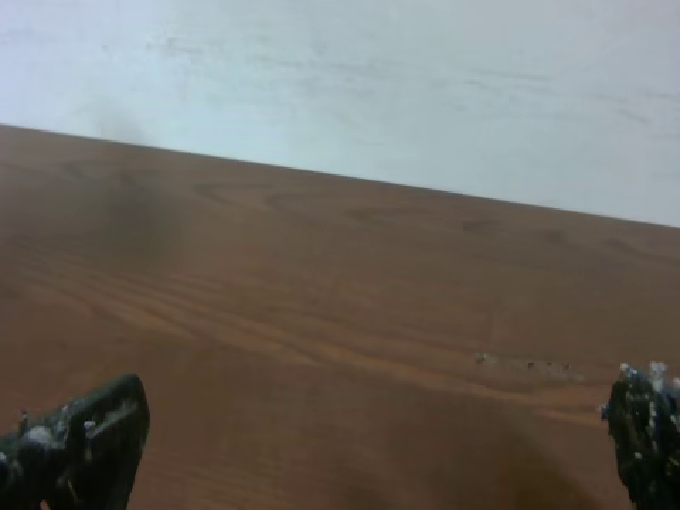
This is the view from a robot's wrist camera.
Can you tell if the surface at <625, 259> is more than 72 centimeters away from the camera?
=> no
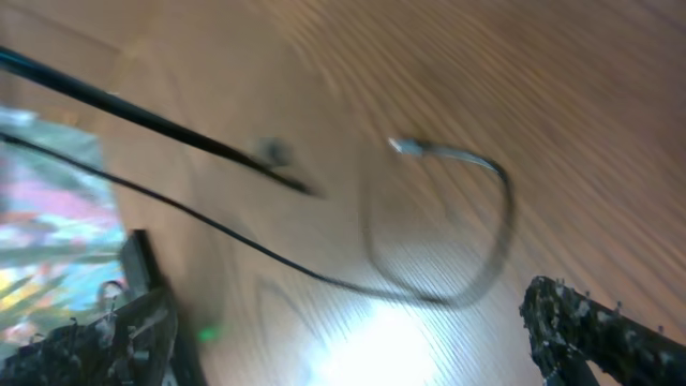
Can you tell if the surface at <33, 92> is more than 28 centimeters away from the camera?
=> yes
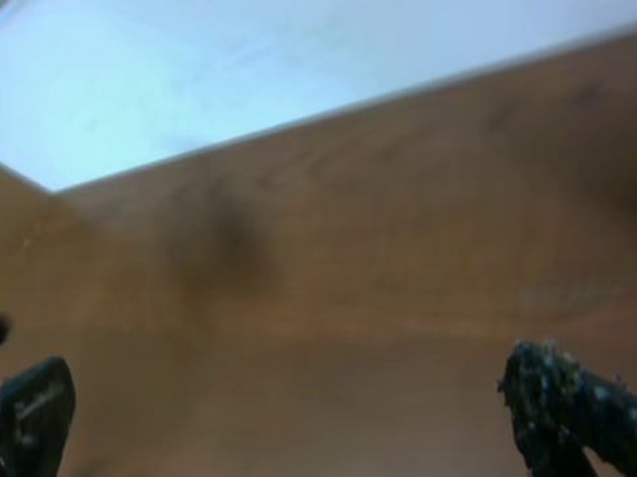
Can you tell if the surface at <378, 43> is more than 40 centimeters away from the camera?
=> yes
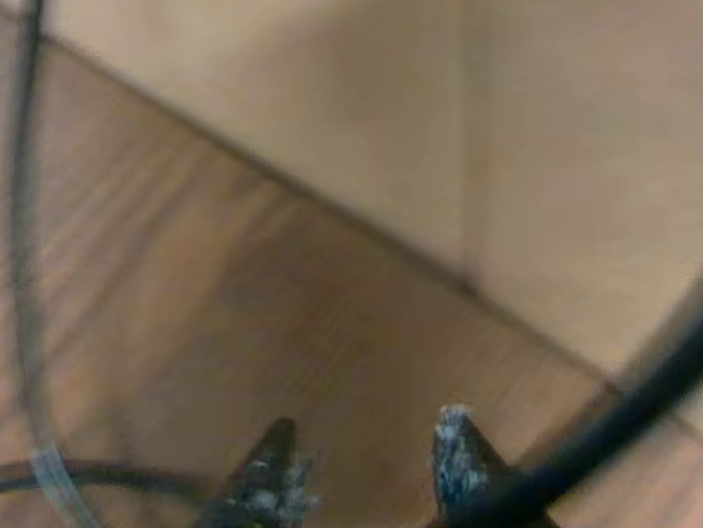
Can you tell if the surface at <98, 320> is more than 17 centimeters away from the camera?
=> yes
